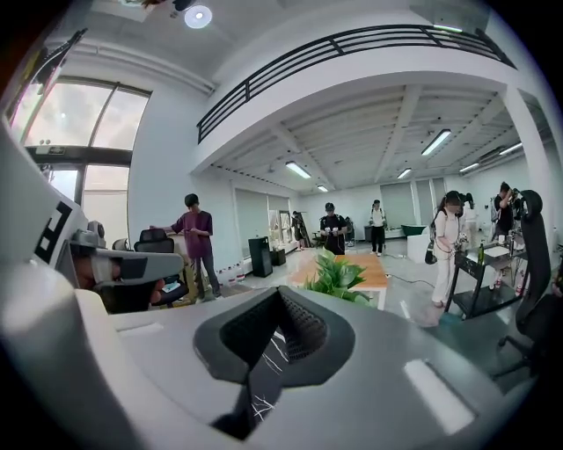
Range to the spot at pixel (200, 264)? In m, please. Tell me briefly.
Answer:
Maybe 1.72 m.
Range to the spot at pixel (344, 227)? In m, please. Tell me briefly.
Answer:
Maybe 2.46 m.
Roughly how far is the spot at pixel (200, 264) from the spot at pixel (344, 227) in the actual scene? In m, please. Tell me briefly.
Answer:
That's roughly 2.58 m.
